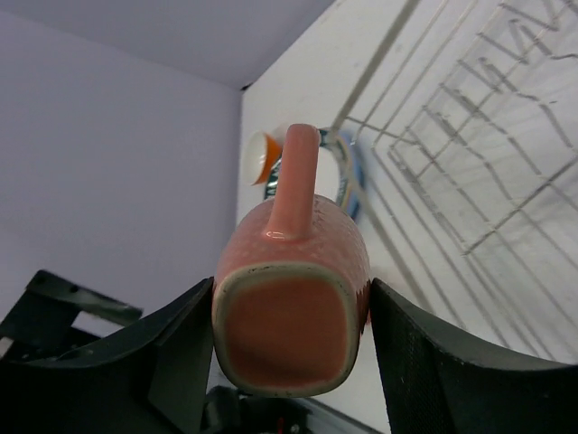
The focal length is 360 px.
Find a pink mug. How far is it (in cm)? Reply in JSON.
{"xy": [292, 287], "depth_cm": 10.2}
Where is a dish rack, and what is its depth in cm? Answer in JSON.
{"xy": [461, 110], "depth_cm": 39.3}
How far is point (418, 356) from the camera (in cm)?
8.2
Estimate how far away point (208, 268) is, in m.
0.910
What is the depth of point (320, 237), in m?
0.113
